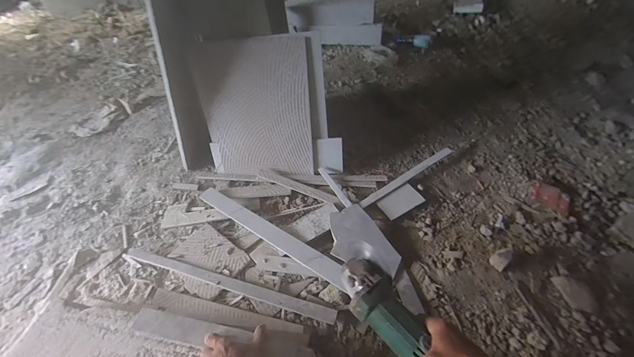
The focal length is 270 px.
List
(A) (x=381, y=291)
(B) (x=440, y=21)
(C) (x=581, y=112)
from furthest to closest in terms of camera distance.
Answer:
(B) (x=440, y=21) → (C) (x=581, y=112) → (A) (x=381, y=291)

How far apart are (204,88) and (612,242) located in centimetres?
121.9

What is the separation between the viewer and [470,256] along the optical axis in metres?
0.710

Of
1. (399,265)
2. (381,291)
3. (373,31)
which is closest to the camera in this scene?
(381,291)

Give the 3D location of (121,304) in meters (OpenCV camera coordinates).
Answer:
(-0.489, 0.315, 0.689)

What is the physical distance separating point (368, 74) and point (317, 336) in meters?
1.201

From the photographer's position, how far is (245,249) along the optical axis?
2.511 feet

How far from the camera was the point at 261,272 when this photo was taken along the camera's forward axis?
709 millimetres

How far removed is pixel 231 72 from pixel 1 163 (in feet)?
3.814

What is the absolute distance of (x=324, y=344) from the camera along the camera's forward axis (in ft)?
1.950

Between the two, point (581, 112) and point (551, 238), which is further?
point (581, 112)

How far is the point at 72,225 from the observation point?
2.858 ft

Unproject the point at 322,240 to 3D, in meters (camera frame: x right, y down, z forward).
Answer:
(0.014, 0.171, 0.754)

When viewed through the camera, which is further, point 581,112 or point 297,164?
point 581,112

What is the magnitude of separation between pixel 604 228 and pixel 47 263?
5.172ft

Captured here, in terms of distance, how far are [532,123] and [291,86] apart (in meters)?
0.929

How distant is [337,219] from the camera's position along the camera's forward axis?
0.772 meters

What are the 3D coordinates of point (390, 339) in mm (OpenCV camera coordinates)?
(112, 243, 416)

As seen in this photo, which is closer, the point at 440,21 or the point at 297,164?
the point at 297,164

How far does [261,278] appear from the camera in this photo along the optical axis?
2.298 feet

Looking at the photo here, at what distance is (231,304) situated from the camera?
2.183ft

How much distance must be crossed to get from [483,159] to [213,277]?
922mm

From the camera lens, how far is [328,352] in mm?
583
